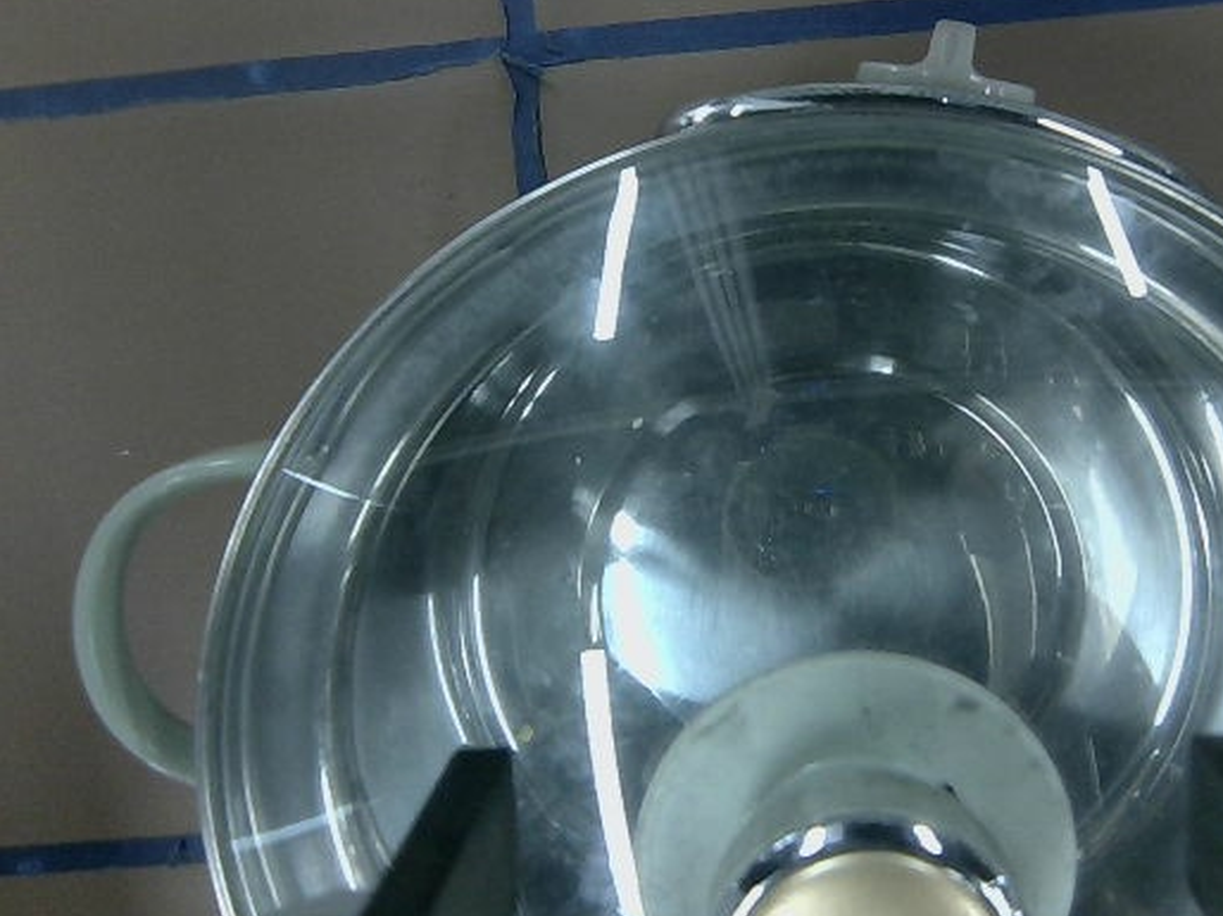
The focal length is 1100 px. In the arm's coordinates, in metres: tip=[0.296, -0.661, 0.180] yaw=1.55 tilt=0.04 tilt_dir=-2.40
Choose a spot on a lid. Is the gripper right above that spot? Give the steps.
Lid: at (924, 477)
Spot straight below the gripper: (845, 769)
Error right in the image ≈ 0.025 m
Error up in the image ≈ 0.023 m
Image right, in the arm's axes = (cos(yaw), sin(yaw)) = (cos(1.55), sin(1.55)) = (0.021, 1.000)
Image up, in the arm's axes = (-sin(yaw), cos(yaw)) = (-1.000, 0.021)
Move = error right · image right + error up · image up = 0.025 · (0.021, 1.000) + 0.023 · (-1.000, 0.021) = (-0.022, 0.025) m
Target = tip + move = (0.296, -0.661) + (-0.022, 0.025) = (0.274, -0.636) m
Length of the move = √((-0.022)² + 0.025²) = 0.033 m
Lined up (within 0.02 m)? 0.033 ≥ 0.02, so no
